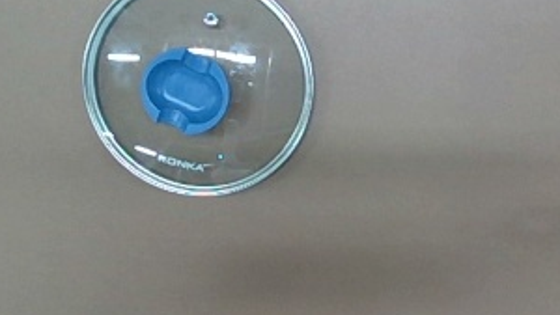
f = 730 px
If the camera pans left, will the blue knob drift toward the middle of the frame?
Yes.
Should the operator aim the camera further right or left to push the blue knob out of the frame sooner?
Right.
